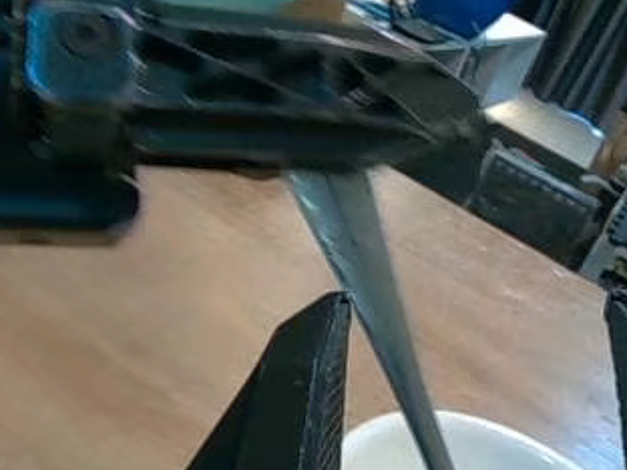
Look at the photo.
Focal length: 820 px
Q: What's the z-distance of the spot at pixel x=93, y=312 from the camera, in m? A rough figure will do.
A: 0.41 metres or so.
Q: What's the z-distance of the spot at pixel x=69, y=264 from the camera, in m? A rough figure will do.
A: 0.44 metres or so.
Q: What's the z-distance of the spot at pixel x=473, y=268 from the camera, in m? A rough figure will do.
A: 0.61 metres or so.
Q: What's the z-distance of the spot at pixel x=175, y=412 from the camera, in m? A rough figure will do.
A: 0.37 metres or so.
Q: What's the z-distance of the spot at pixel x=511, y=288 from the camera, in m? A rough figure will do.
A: 0.60 metres or so.
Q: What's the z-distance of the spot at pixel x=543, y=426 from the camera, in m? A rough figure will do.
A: 0.46 metres or so.
